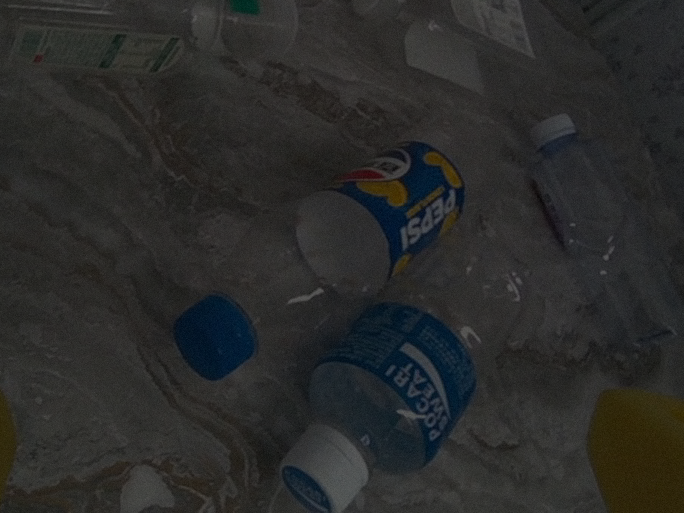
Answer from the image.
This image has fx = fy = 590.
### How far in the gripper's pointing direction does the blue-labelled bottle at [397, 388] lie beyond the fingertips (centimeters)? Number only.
11.2

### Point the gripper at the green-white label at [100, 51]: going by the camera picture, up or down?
up

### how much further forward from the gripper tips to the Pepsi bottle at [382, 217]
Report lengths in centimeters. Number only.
17.5

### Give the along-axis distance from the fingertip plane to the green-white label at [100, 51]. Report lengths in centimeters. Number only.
19.8

